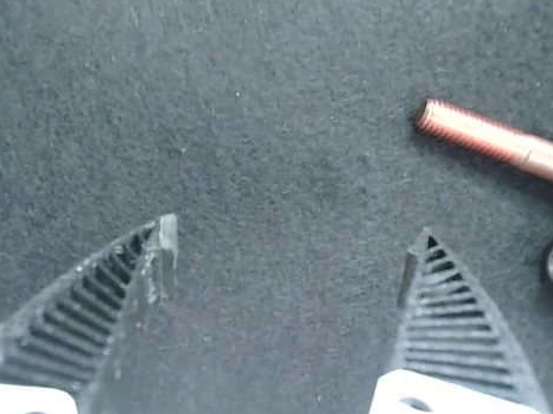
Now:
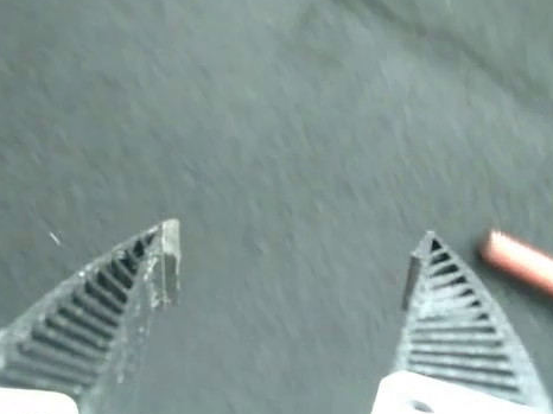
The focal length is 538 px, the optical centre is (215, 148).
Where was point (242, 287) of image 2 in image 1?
[161, 193]
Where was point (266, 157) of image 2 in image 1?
[172, 46]
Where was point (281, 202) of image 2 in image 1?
[195, 95]
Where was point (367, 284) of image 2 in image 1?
[296, 171]
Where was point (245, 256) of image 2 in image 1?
[160, 160]
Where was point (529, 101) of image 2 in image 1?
out of view
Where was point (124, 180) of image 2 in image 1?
[10, 94]
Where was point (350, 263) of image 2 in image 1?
[277, 152]
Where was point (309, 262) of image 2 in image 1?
[231, 157]
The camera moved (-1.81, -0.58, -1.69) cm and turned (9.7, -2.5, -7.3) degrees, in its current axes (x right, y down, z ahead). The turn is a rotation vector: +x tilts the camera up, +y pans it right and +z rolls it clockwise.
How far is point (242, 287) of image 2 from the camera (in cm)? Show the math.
In image 1: (161, 193)
Lens distortion: small
Without the rotation = (161, 193) rotated by (-9.7, 2.5, 7.3) degrees = (172, 280)
Disparity in x = 172 − 242 = -70 px
Pixels from centre = 172 − 215 = -43 px
Depth = (focal length × move right − pixels from centre × move ahead) ÷ disparity = (538 × (-1.81) − (-43) × (-1.69)) ÷ (-70) = (-973.78 − 72.67) ÷ (-70) = -1046.45 ÷ (-70) = 14.9 cm
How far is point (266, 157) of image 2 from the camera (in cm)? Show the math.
In image 1: (172, 46)
Lens distortion: small
Without the rotation = (172, 46) rotated by (-9.7, 2.5, 7.3) degrees = (203, 135)
Disparity in x = 203 − 266 = -63 px
Pixels from centre = 203 − 215 = -12 px
Depth = (focal length × move right − pixels from centre × move ahead) ÷ disparity = (538 × (-1.81) − (-12) × (-1.69)) ÷ (-63) = (-973.78 − 20.28) ÷ (-63) = -994.06 ÷ (-63) = 15.8 cm
